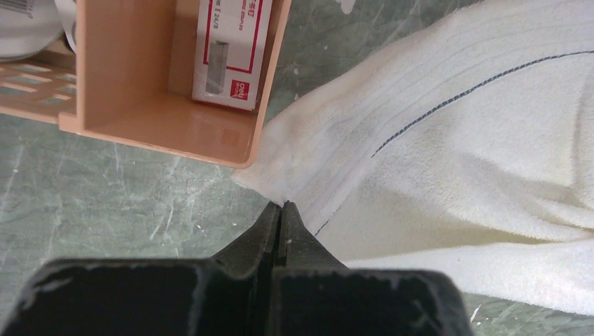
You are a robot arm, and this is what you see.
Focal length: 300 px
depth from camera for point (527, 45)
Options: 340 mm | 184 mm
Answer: 184 mm
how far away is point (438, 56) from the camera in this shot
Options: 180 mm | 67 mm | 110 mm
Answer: 180 mm
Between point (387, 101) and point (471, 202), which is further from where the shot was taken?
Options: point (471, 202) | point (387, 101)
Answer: point (471, 202)
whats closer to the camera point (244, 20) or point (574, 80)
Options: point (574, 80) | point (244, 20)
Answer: point (244, 20)
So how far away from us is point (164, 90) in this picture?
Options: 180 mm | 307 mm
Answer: 180 mm
